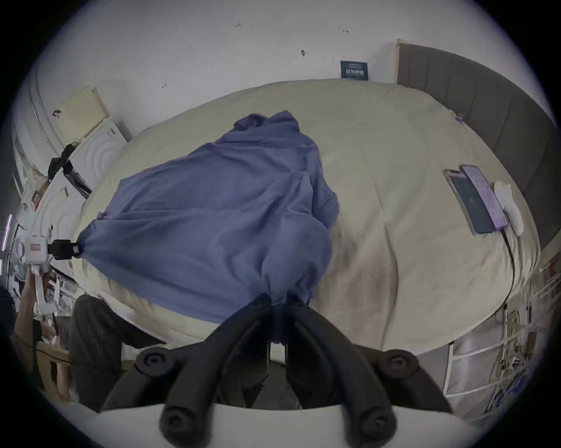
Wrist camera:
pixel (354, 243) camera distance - 17.5 centimeters
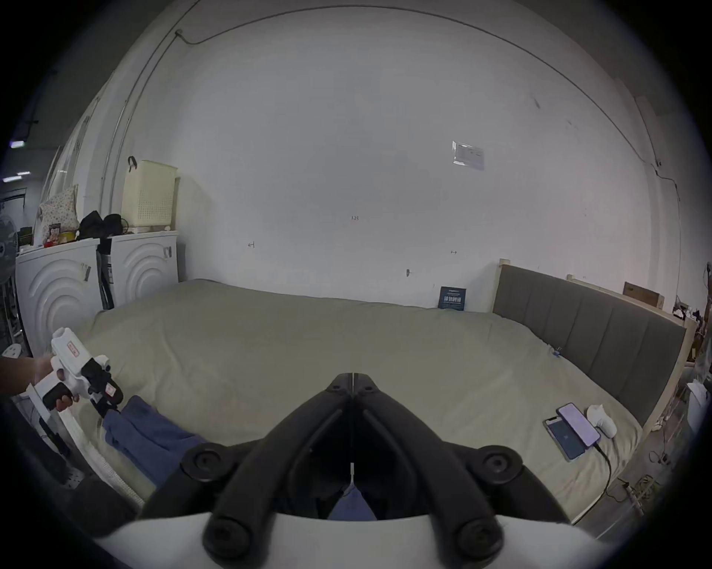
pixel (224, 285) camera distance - 116.4 centimeters
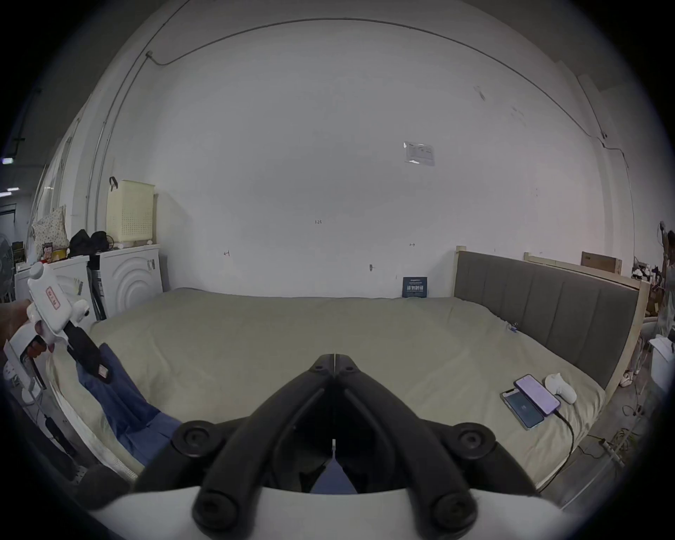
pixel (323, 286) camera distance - 125.6 centimeters
